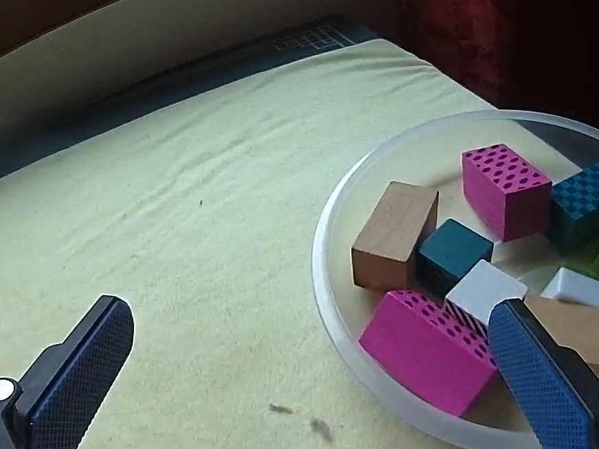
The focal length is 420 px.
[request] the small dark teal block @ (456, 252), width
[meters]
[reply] Somewhere near 0.038 m.
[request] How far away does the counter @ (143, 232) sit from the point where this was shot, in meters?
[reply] Around 0.293 m.
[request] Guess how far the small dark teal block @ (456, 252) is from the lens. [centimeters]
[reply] Approximately 19.5 cm.
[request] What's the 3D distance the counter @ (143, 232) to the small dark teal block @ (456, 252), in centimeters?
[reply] Roughly 21.7 cm.
